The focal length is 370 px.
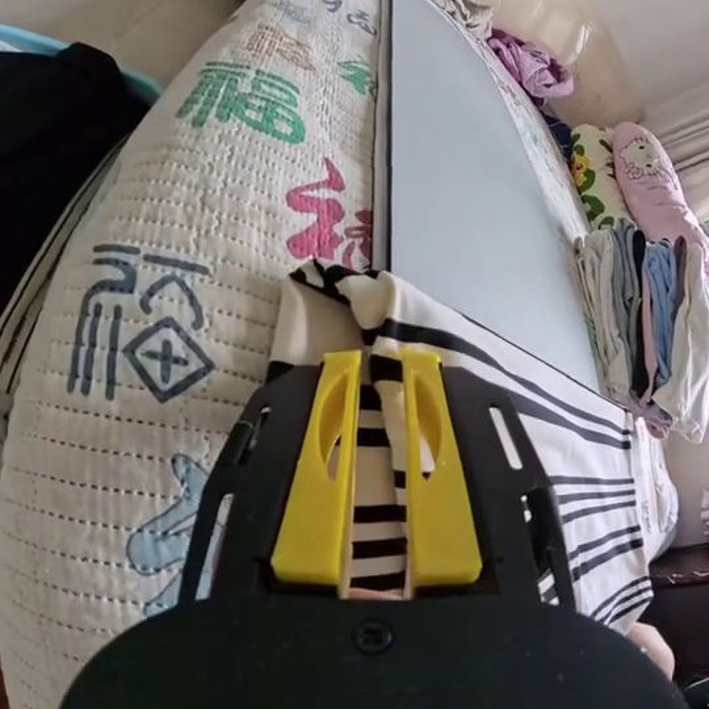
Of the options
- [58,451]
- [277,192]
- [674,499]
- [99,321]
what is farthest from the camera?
[674,499]

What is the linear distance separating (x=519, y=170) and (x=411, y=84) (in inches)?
16.79

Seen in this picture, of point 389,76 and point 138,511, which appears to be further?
point 389,76

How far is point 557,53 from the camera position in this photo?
1764 mm

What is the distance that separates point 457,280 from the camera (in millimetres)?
377

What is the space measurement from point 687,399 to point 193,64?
1.16 meters

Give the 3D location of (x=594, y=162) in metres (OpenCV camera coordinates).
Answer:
(1.361, -1.107, 1.664)

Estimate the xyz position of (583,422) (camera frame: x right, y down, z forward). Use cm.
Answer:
(32.1, 9.7, 45.3)

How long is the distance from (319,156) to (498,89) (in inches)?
50.07

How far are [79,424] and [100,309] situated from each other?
64 millimetres

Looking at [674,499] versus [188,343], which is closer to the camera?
[188,343]

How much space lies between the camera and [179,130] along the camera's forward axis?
0.24 metres

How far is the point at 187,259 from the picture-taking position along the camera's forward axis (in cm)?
20.9

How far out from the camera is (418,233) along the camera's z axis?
13.92 inches

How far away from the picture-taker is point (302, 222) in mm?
277

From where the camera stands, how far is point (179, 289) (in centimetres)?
20.1

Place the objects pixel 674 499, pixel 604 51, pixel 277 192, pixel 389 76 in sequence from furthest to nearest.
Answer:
1. pixel 604 51
2. pixel 674 499
3. pixel 389 76
4. pixel 277 192

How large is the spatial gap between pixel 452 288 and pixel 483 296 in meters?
0.07

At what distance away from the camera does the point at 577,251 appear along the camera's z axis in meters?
0.95

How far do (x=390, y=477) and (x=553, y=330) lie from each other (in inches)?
18.41

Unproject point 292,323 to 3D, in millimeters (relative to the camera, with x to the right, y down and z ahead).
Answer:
(-39, -19, 229)

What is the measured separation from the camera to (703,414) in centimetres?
75.1

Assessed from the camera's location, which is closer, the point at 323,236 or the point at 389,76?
the point at 323,236
